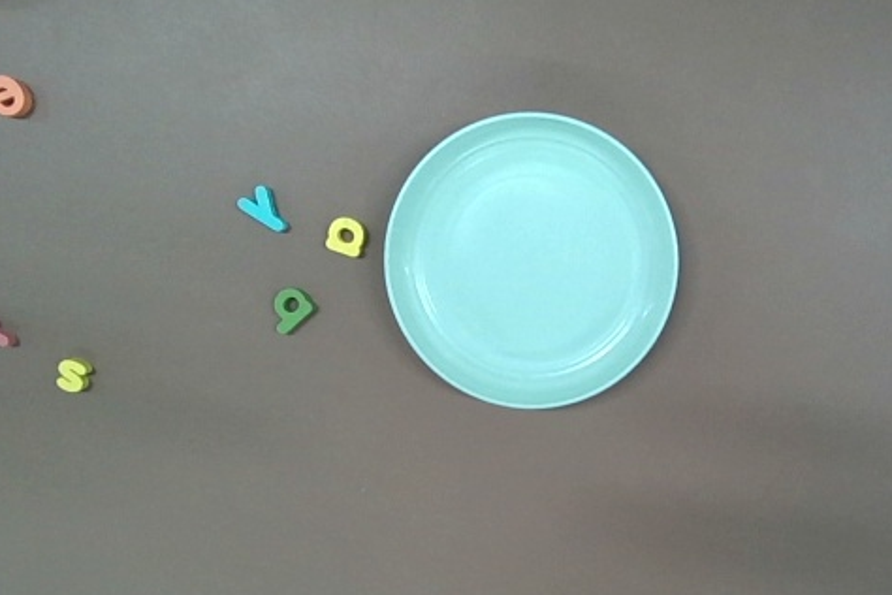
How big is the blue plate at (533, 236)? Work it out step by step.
Physical span ≈ 19.8 cm
Edge pixels: (531, 113), (531, 407)
Span in pixels = 407 - 113 = 294 px
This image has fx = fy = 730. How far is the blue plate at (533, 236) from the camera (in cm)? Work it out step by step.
Distance from the camera = focal length × physical span / span in pixels = 730 × 19.8 / 294 = 49.2 cm
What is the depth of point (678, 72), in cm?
48.5
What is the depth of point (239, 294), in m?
0.524
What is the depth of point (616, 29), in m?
0.480
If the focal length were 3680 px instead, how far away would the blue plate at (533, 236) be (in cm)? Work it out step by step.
Distance from the camera = focal length × physical span / span in pixels = 3680 × 19.8 / 294 = 247.8 cm
